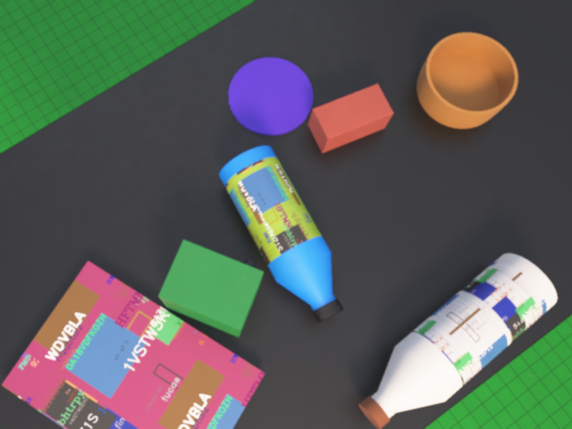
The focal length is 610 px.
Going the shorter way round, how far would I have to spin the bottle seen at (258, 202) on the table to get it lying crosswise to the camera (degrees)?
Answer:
about 61 degrees
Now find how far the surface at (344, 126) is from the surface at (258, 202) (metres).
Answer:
about 0.138 metres
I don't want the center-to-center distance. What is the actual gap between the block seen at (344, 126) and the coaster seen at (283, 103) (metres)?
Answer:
about 0.006 metres
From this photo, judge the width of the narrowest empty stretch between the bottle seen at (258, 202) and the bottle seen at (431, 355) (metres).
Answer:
about 0.064 metres
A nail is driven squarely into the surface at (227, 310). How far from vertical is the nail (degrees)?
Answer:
about 0 degrees
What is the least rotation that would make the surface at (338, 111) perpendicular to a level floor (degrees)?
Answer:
about 90 degrees
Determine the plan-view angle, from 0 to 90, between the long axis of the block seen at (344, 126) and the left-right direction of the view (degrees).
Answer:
about 24 degrees
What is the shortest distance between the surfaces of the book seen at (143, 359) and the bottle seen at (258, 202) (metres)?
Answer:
about 0.076 metres
